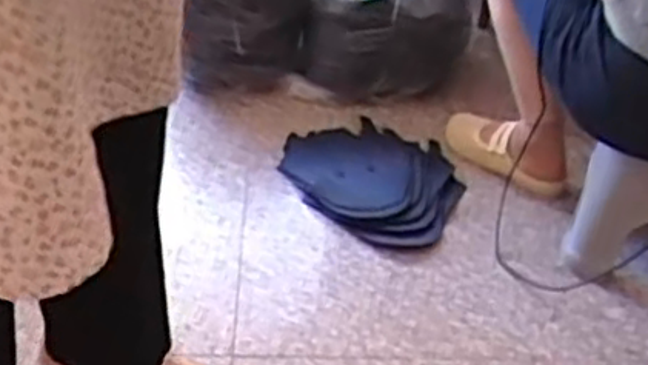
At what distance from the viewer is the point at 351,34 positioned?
1.705 meters

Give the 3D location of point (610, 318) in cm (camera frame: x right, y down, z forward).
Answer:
(39.6, 18.8, 128.5)

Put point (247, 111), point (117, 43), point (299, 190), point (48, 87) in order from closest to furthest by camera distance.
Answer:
point (48, 87), point (117, 43), point (299, 190), point (247, 111)

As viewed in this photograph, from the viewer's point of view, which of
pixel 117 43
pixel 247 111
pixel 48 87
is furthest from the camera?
pixel 247 111

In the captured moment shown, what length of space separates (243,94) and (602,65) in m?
0.696

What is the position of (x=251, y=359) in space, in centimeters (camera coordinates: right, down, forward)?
(-9.0, 22.2, 118.8)

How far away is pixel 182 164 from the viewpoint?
1.547 m

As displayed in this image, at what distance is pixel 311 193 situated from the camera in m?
1.469

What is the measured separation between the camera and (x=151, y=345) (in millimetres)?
1111

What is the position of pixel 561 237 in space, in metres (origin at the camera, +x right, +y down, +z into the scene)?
(0.370, 0.087, 1.454)

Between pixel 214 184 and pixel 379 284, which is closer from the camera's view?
pixel 379 284

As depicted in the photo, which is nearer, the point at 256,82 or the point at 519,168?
the point at 519,168

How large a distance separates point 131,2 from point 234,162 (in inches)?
28.23

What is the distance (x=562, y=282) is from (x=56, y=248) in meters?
0.861

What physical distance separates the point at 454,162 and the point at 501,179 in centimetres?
8.8

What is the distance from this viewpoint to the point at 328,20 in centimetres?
173.5

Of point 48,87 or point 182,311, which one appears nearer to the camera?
point 48,87

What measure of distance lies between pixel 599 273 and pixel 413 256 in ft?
0.877

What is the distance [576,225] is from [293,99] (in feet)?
2.002

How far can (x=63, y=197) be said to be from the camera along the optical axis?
0.664 meters

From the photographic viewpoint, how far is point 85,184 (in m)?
0.677

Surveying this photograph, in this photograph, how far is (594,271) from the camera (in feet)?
4.338

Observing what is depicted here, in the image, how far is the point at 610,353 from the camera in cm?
123.9
